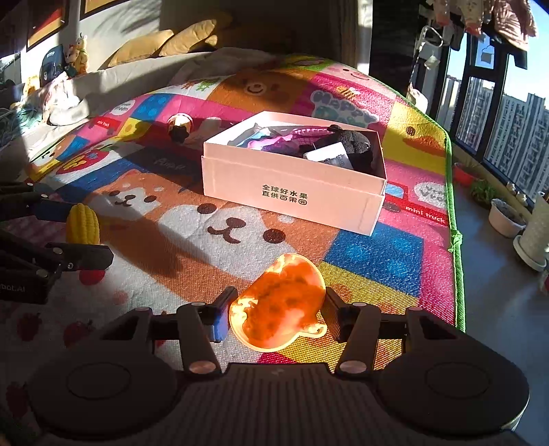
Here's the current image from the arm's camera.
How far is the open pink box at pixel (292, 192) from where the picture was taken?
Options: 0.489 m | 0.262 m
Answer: 0.262 m
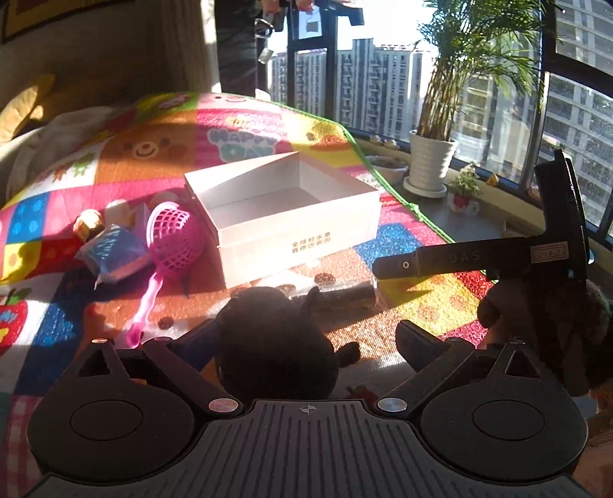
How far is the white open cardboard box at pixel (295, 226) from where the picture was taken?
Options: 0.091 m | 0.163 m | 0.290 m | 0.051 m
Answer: 0.290 m
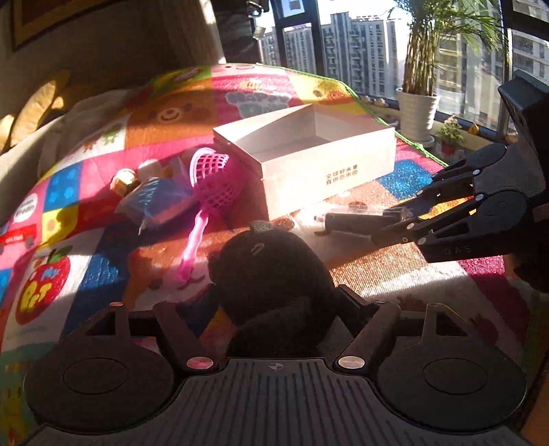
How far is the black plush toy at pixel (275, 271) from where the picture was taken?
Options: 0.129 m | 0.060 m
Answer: 0.129 m
